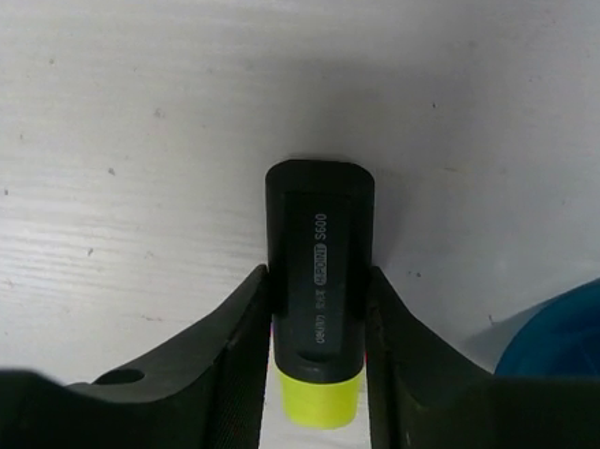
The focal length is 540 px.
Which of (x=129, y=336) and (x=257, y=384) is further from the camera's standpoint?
(x=129, y=336)

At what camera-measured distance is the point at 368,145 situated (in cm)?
11.9

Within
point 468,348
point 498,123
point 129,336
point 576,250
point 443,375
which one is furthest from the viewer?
point 129,336

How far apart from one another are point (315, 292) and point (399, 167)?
0.039m

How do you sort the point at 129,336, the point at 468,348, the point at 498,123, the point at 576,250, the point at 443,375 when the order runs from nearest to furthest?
the point at 443,375 → the point at 498,123 → the point at 576,250 → the point at 468,348 → the point at 129,336

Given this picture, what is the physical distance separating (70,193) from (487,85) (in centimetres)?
10.8

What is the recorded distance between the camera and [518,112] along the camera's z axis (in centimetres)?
10.7

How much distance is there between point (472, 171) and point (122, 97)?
0.263 feet

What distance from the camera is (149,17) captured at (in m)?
0.107

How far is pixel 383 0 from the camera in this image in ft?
0.316

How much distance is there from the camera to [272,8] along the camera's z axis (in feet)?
0.332

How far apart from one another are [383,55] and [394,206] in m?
0.040

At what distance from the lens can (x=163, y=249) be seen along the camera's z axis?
15.6 centimetres

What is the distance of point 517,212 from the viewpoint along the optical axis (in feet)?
0.412

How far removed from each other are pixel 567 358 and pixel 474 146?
0.061 meters

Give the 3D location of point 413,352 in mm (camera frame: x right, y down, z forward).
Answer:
(19, 21, 88)

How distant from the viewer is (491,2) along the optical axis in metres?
0.093

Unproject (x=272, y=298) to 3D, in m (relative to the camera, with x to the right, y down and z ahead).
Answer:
(-0.007, 0.019, 0.140)

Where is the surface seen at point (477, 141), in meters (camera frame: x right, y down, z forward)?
(0.039, -0.018, 0.114)

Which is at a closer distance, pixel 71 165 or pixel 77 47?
pixel 77 47

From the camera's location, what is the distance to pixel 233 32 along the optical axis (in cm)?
10.6

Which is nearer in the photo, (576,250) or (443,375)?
(443,375)

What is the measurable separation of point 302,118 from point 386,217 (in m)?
0.034
